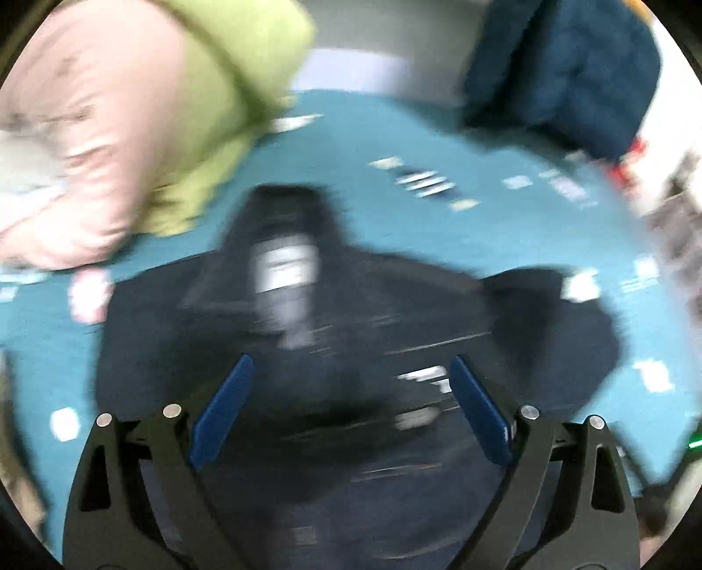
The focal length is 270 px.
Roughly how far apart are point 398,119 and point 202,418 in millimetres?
633

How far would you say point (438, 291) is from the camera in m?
0.257

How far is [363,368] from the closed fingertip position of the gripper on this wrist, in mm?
78

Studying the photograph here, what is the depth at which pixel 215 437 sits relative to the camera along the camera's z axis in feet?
0.227

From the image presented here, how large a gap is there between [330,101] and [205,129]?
419 mm

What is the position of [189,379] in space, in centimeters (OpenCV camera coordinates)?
(-12.9, 7.7, 17.9)

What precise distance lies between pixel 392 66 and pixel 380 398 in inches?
31.08

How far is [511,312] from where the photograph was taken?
0.239 meters

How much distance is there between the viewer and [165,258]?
246mm

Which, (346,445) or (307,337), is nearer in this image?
(346,445)

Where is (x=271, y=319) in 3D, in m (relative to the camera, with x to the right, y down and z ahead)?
(-0.065, 0.030, 0.213)

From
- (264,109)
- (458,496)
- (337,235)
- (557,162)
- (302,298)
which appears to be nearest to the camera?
(458,496)

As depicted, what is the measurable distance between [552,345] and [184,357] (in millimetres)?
329

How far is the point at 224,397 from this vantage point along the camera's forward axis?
0.080 metres

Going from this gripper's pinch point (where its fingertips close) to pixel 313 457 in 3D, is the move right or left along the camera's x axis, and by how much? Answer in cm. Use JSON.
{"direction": "left", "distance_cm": 2.7}

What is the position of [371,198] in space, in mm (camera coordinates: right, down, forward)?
(26, -110, 339)

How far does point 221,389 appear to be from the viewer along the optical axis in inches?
3.16

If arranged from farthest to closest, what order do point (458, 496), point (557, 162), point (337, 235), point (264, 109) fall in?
point (557, 162) → point (264, 109) → point (337, 235) → point (458, 496)

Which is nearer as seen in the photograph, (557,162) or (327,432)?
(327,432)

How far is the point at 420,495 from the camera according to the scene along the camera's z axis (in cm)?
14.7

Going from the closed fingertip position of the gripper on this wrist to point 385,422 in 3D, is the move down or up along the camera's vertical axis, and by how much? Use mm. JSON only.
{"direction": "down", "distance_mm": 69}

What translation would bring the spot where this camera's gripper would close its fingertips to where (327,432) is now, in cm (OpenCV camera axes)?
(-1.7, 7.3, 4.5)

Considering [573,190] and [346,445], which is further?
[573,190]

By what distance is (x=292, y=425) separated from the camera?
0.574 feet

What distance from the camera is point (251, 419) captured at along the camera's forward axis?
0.174 meters

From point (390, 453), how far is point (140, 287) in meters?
0.275

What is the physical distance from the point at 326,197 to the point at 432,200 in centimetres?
15.9
